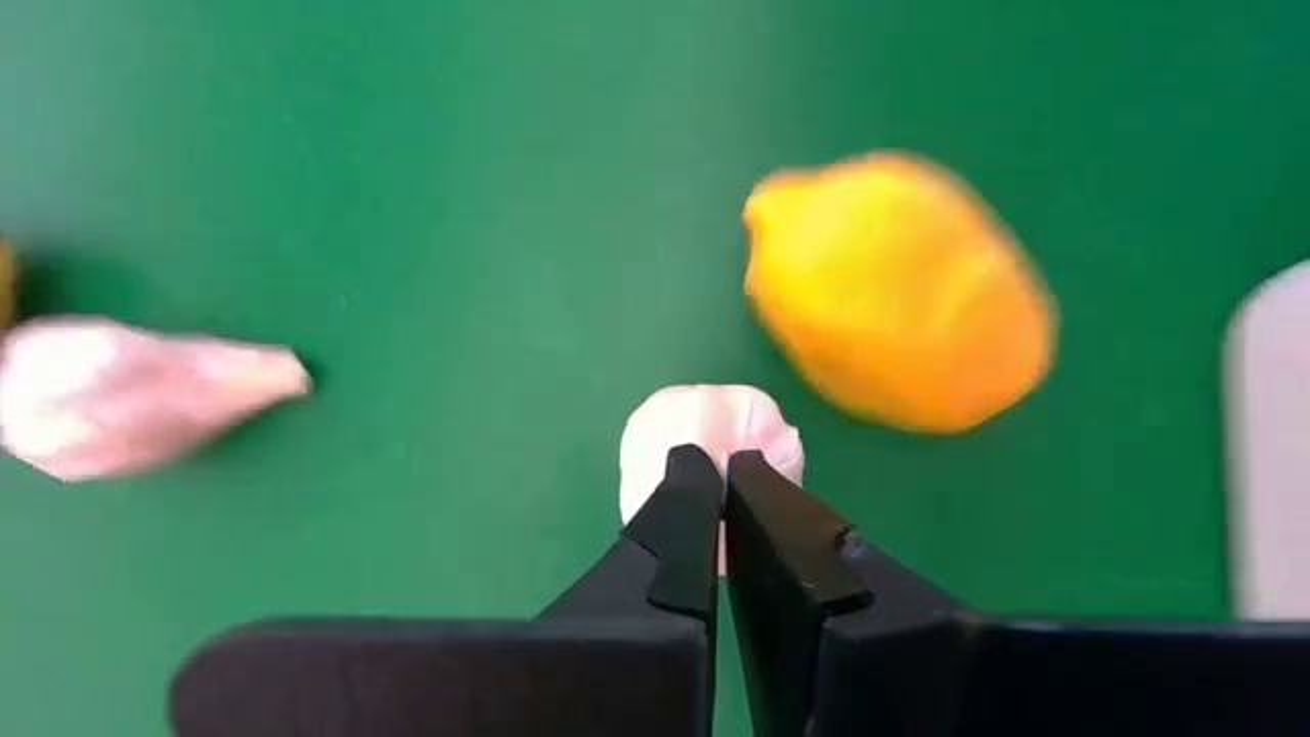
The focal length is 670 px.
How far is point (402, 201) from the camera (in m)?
0.19
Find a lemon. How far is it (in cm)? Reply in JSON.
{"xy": [897, 289], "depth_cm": 12.7}
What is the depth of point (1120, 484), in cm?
16.2
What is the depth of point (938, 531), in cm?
16.5
